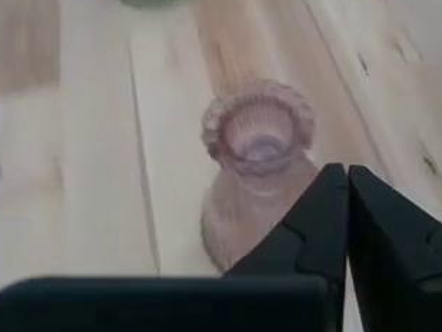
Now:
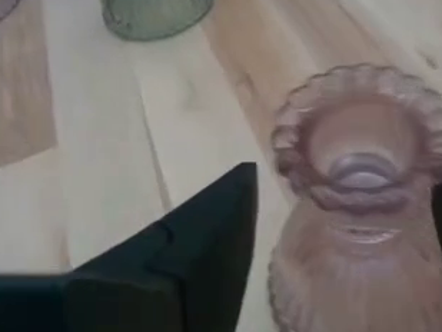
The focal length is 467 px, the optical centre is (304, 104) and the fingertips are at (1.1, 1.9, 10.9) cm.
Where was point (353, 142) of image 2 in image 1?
[260, 128]
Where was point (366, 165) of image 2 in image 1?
[265, 142]
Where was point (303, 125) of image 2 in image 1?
[226, 114]
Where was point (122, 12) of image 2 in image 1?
out of view
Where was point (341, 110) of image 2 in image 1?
[253, 108]
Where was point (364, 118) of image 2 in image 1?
[268, 112]
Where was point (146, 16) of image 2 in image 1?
out of view
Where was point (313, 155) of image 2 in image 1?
[231, 131]
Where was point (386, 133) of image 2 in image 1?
[281, 125]
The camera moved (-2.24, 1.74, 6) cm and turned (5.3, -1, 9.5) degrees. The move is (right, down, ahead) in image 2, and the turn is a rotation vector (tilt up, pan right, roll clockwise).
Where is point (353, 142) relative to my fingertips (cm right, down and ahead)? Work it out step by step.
Same point in image 1: (260, 128)
Lens distortion: small
Without the rotation = (260, 128) rotated by (-5.3, 1, -9.5) degrees = (276, 178)
Shift in x = 276 − 353 = -77 px
Pixels from centre = 276 − 304 = -28 px
Depth = (focal length × move right − pixels from centre × move ahead) / shift = (467 × (-2.24) − (-28) × 6) / (-77) = (-1046.08 − (-168)) / (-77) = -878.08 / (-77) = 11.4 cm
Right of the camera = (x − centre x) × depth / focal length = (353 − 304) × 11.4 / 467 = 1.2 cm
Down from the camera = (y − centre y) × depth / focal length = (142 − 104) × 11.4 / 467 = 0.9 cm
Offset = (right, down, depth) − fingertips = (1.2, 0.9, 11.4) − (1.1, 1.9, 10.9) = (0.1, -1.0, 0.5) cm
Between the fingers? maybe
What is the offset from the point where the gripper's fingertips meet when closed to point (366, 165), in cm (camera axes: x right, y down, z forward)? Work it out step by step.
Same point in image 1: (265, 142)
Lens distortion: small
Without the rotation = (265, 142) rotated by (-5.3, 1, -9.5) degrees = (283, 191)
Shift in x = 283 − 366 = -83 px
Pixels from centre = 283 − 304 = -21 px
Depth = (focal length × move right − pixels from centre × move ahead) / shift = (467 × (-2.24) − (-21) × 6) / (-83) = (-1046.08 − (-126)) / (-83) = -920.08 / (-83) = 11.1 cm
Right of the camera = (x − centre x) × depth / focal length = (366 − 304) × 11.1 / 467 = 1.5 cm
Down from the camera = (y − centre y) × depth / focal length = (165 − 104) × 11.1 / 467 = 1.4 cm
Offset = (right, down, depth) − fingertips = (1.5, 1.4, 11.1) − (1.1, 1.9, 10.9) = (0.4, -0.5, 0.2) cm
Between the fingers? yes
